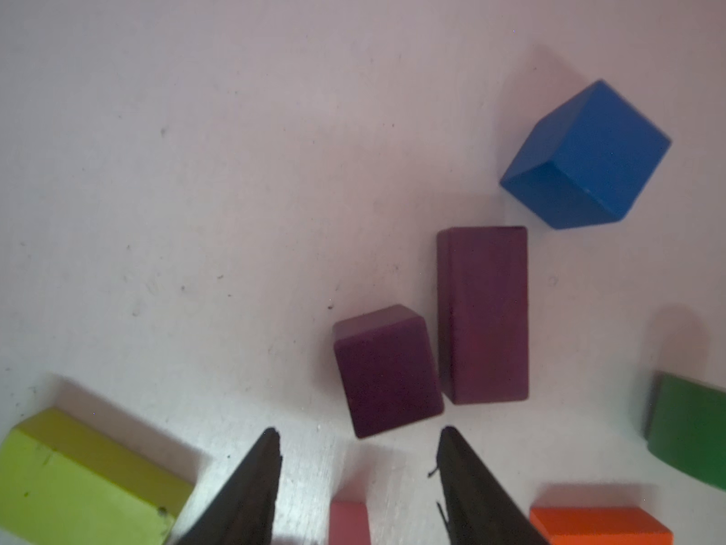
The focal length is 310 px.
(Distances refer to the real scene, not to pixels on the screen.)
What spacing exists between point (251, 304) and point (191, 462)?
62 mm

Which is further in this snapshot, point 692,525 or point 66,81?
point 692,525

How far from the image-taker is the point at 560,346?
0.13 metres

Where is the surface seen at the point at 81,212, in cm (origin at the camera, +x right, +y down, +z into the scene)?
(-10.5, -2.1, 11.1)

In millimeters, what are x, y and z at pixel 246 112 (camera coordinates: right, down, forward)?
(-45, -57, 116)

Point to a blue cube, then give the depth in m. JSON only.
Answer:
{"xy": [587, 153], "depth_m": 0.097}

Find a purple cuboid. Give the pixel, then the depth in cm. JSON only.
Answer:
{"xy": [481, 314], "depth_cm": 10.9}

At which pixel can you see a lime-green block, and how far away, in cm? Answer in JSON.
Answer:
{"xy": [78, 477], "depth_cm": 10.0}

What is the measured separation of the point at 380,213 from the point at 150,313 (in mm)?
96

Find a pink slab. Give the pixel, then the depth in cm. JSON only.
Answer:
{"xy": [350, 522], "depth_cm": 11.3}

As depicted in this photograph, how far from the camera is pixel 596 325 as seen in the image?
13.1 centimetres

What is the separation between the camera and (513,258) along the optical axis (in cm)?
11.0

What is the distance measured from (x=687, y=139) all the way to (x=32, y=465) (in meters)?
0.27

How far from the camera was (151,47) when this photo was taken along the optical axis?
0.11m

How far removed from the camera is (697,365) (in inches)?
5.30

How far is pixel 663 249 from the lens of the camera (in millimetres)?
133

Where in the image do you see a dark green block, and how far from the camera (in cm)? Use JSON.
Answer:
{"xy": [715, 434], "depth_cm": 10.8}

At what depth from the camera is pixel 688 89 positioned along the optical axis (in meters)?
0.13

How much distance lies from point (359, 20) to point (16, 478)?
0.19 metres

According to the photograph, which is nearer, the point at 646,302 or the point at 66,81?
the point at 66,81

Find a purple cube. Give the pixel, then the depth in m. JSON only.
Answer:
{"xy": [387, 372], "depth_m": 0.094}

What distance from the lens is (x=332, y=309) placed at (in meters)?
0.12

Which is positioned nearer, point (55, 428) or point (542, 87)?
point (55, 428)
